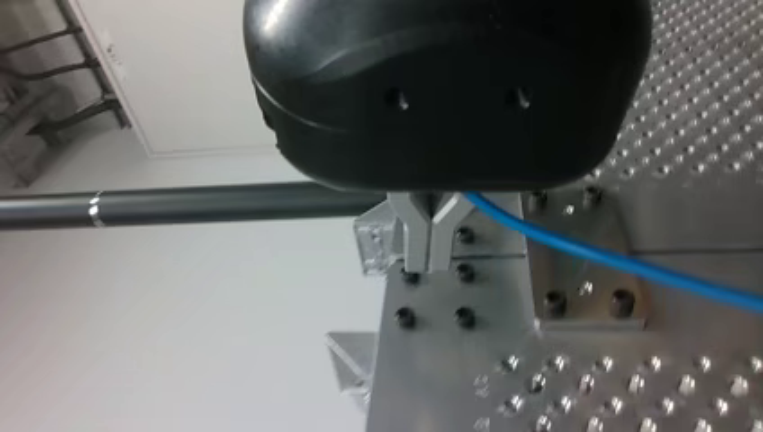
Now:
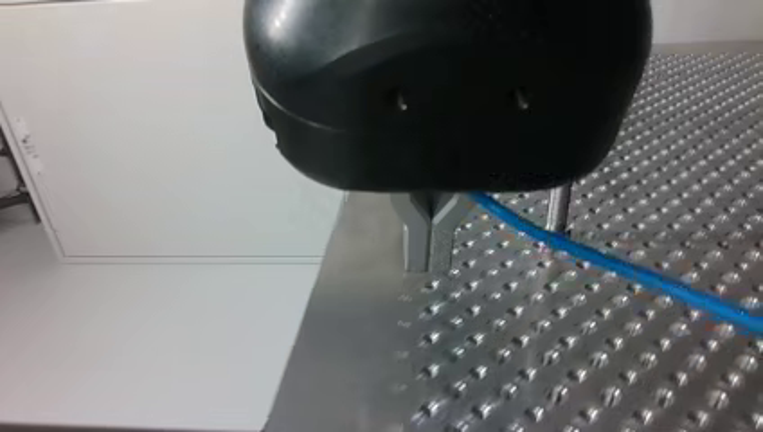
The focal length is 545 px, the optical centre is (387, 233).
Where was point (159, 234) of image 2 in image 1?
[232, 128]
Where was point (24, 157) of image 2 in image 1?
[110, 65]
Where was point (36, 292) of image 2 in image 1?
[136, 184]
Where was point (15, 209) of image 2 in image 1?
[101, 116]
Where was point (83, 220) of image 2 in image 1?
[166, 119]
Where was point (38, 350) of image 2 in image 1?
[149, 229]
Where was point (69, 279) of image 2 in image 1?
[161, 173]
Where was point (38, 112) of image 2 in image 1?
[118, 21]
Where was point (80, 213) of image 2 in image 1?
[162, 113]
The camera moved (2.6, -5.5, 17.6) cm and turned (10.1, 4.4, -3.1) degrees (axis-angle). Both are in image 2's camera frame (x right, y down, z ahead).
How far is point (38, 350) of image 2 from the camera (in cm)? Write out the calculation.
In image 1: (149, 229)
Lens distortion: small
With the camera's turn undone = (149, 229) rotated by (-10.1, -4.4, 3.1) degrees = (92, 313)
Parallax in x = 92 - 38 = 54 px
Pixels from centre = 92 - 387 = -295 px
Depth = (focal length * move right - pixels from centre * move ahead) / parallax = (545 * 2.6 - (-295) * 17.6) / 54 = (1417 - (-5192)) / 54 = 6609 / 54 = 122.4 cm
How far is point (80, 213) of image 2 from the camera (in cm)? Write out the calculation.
In image 1: (162, 113)
Lens distortion: small
With the camera's turn undone = (162, 113) rotated by (-10.1, -4.4, 3.1) degrees = (122, 195)
Parallax in x = 122 - 80 = 42 px
Pixels from centre = 122 - 387 = -265 px
Depth = (focal length * move right - pixels from centre * move ahead) / parallax = (545 * 2.6 - (-265) * 17.6) / 42 = (1417 - (-4664)) / 42 = 6081 / 42 = 144.8 cm
